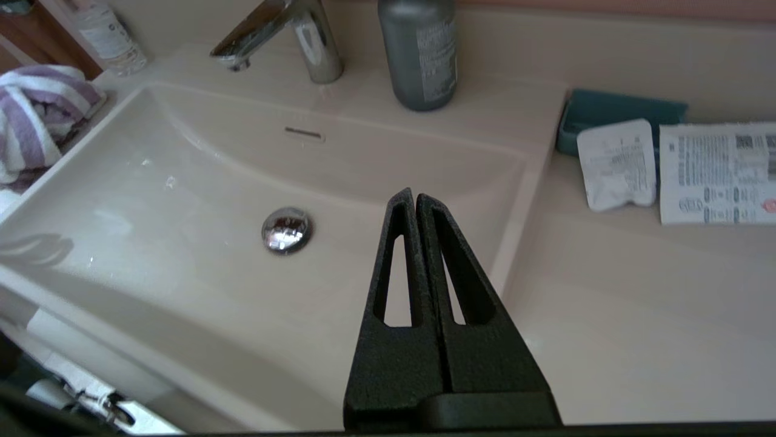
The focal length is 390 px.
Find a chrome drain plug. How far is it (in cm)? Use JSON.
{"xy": [287, 229], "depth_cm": 52.0}
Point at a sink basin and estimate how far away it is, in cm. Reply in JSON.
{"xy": [182, 182], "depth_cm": 60.5}
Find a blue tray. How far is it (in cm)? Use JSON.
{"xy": [618, 115], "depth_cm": 40.5}
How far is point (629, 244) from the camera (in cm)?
36.5
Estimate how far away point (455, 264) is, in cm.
10.5
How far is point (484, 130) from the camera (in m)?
0.406
